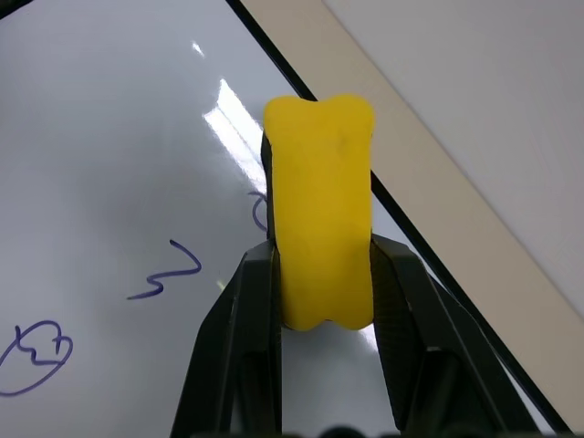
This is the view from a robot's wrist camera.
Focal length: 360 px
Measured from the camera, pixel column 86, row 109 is 139 mm away.
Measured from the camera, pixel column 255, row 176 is 137 mm away.
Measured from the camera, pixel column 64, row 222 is 133 mm away.
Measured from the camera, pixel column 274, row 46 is 147 mm away.
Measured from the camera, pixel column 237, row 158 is 138 mm away.
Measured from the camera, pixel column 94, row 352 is 127 mm away.
